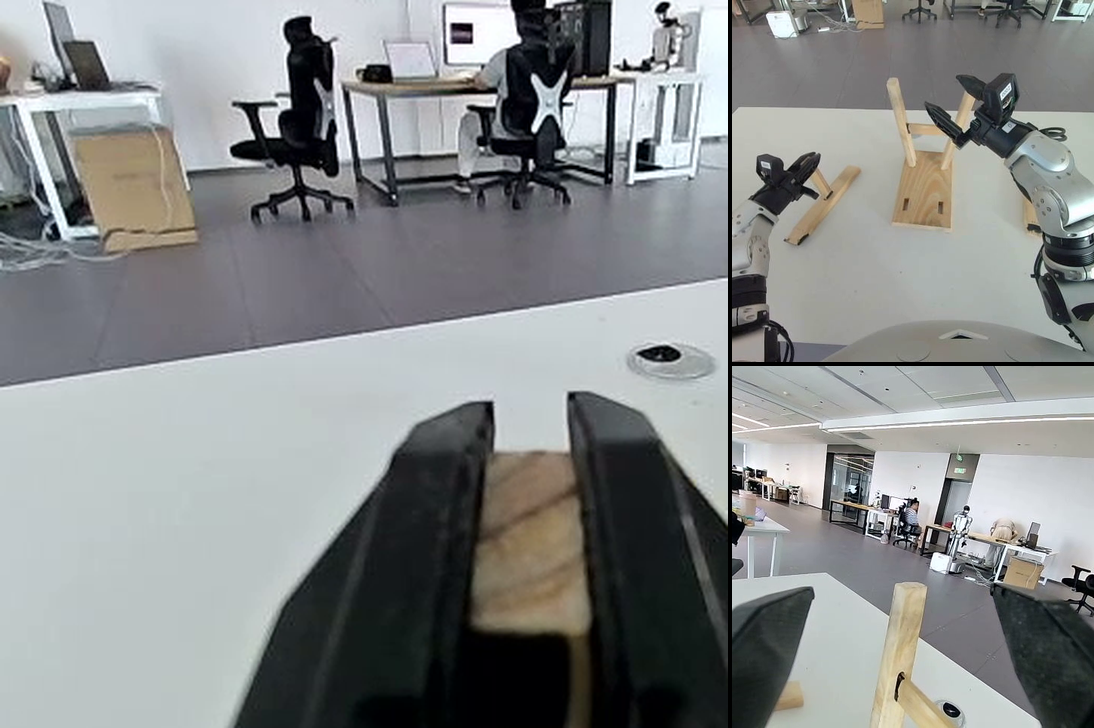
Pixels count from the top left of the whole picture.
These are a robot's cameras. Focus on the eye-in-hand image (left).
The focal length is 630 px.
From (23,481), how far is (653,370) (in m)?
0.35

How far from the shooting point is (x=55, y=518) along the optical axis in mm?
324

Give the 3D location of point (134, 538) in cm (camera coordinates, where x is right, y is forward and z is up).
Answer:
(-9.7, 30.0, -7.7)

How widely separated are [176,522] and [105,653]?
0.233ft

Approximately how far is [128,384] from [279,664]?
407 millimetres

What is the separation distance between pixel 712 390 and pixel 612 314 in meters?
0.13

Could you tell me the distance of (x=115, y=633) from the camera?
9.91 inches

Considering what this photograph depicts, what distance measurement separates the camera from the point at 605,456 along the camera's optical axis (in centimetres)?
7.2

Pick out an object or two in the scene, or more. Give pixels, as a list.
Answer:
- round cable port (668, 362)

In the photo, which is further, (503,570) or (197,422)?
(197,422)

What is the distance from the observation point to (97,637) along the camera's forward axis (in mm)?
251

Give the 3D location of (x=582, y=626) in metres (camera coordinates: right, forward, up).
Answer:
(0.021, 0.059, -0.026)

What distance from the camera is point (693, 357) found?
39.7 cm

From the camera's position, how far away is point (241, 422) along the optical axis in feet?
1.25

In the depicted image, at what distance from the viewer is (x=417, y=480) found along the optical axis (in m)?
0.07

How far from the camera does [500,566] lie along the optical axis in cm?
6.7

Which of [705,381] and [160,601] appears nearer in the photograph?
[160,601]

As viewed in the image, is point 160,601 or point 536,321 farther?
point 536,321
